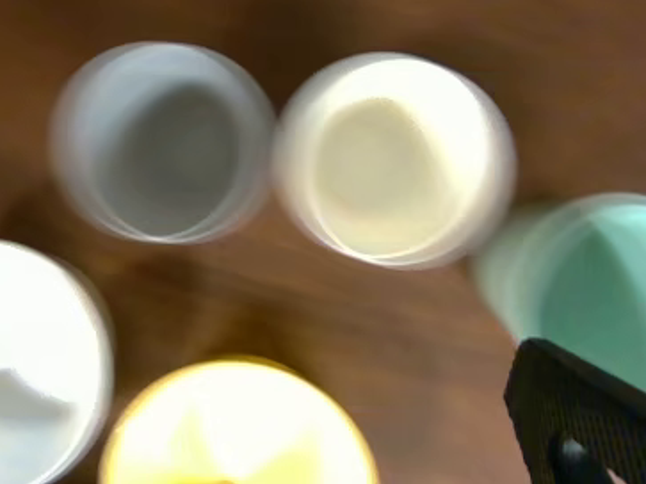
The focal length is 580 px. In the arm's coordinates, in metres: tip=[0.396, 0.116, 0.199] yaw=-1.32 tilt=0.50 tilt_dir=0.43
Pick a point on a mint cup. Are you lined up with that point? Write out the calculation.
Mint cup: pixel (613, 280)
Where the gripper would land: (277, 247)
Offset right in the picture ≈ 0.158 m
Offset up in the picture ≈ -0.012 m
Picture right, in the arm's axes = (cos(yaw), sin(yaw)) = (cos(-1.32), sin(-1.32)) = (0.248, -0.969)
Picture up, in the arm's axes = (-sin(yaw), cos(yaw)) = (0.969, 0.248)
Move = offset right * picture right + offset up * picture up = 0.158 * (0.248, -0.969) + (-0.012) * (0.969, 0.248) = (0.028, -0.156) m
Target = tip + move = (0.396, 0.116) + (0.028, -0.156) = (0.424, -0.040) m
Distance to move = sqrt(0.028^2 + (-0.156)^2) = 0.158 m
Lined up (within 0.02 m)? 0.158 >= 0.02, so no
